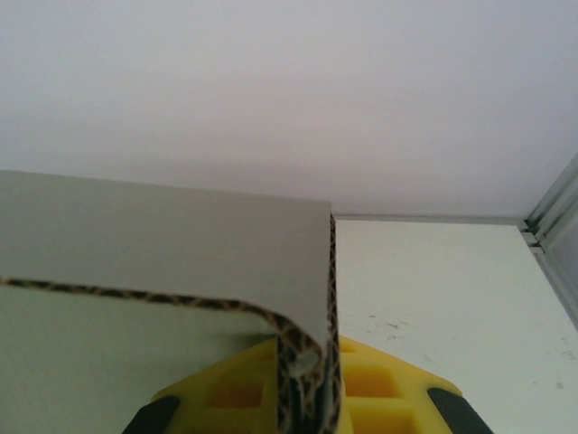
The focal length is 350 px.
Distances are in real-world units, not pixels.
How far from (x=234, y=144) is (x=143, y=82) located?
125mm

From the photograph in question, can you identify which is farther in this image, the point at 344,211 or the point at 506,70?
the point at 344,211

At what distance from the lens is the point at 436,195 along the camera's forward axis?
0.530 metres

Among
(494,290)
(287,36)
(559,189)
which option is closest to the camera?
(287,36)

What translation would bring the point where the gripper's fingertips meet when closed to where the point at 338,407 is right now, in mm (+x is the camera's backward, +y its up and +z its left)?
(35, 4, -7)

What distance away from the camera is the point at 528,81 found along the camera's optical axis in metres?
0.391

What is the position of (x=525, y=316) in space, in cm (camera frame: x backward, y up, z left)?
(-44.0, -12.7, -29.6)

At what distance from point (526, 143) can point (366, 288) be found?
0.282 meters

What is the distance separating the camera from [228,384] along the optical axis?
71 mm

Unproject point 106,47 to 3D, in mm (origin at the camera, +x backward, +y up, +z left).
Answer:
(-361, 175, 191)

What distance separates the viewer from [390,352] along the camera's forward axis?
1.312 ft

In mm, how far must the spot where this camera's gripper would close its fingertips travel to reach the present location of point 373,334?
350

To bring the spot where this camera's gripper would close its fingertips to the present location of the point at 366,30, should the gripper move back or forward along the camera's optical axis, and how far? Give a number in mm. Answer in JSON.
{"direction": "forward", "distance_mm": 256}

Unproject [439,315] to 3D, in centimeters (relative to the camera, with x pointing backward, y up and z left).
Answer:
(-43.6, -12.3, -18.5)

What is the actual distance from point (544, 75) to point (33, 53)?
21.62 inches

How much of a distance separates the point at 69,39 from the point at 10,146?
19.4 centimetres

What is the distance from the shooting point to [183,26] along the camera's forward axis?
34.7cm

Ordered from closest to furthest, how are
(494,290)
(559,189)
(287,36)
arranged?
(287,36)
(494,290)
(559,189)

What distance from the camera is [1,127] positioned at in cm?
43.3

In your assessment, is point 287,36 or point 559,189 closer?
point 287,36

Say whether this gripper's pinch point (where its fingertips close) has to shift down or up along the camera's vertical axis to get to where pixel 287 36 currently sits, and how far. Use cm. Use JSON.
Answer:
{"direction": "up", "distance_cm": 21.7}

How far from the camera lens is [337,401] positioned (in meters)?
0.061

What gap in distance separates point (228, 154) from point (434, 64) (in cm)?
26.7

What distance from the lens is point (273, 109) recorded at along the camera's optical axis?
0.418 metres

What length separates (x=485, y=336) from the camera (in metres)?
0.419

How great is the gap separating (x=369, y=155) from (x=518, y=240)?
0.895 feet

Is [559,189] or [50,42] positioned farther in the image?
[559,189]
